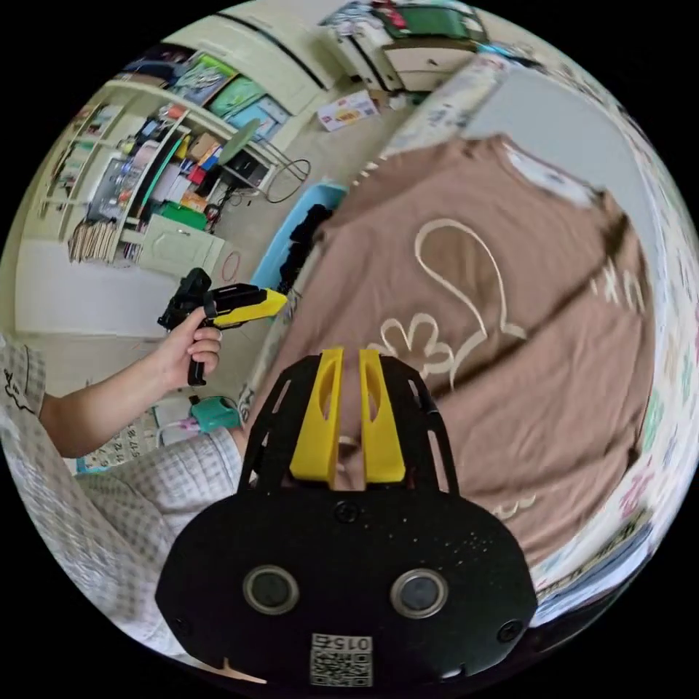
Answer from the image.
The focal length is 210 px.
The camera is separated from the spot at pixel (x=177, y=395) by 5.8 feet.
